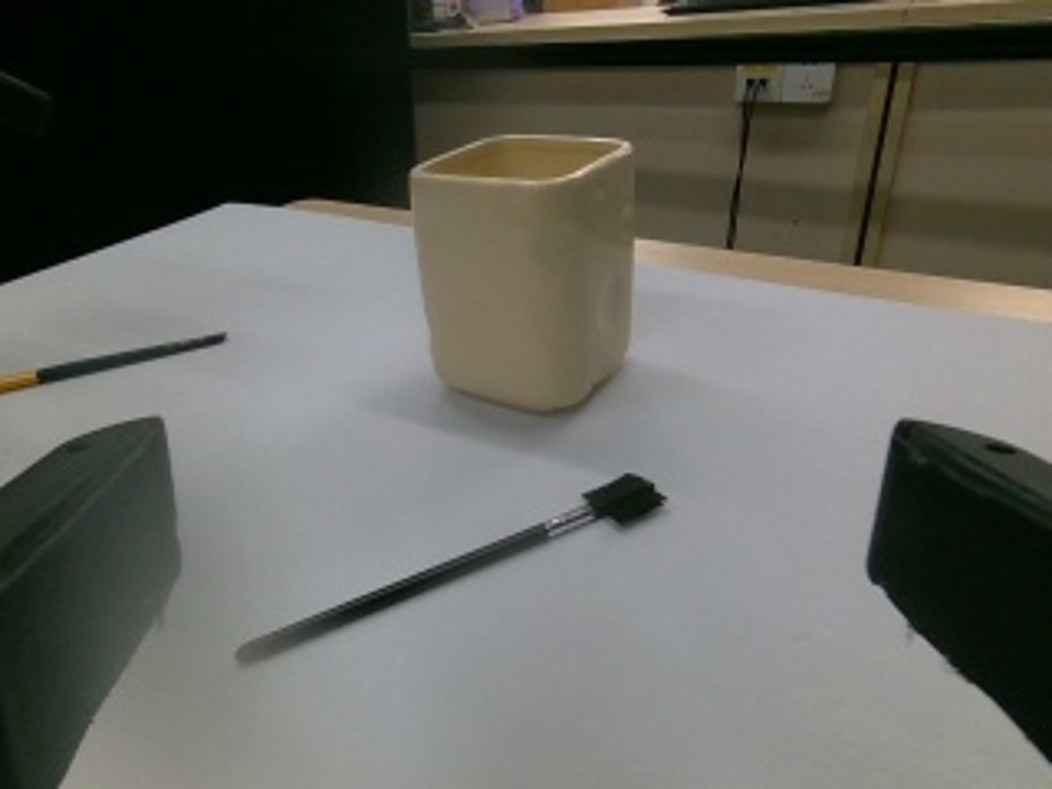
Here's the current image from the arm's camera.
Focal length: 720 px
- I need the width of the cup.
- ~98 mm
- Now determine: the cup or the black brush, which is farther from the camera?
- the cup
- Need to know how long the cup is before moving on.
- ~137 mm
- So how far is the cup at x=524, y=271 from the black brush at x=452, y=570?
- ~124 mm
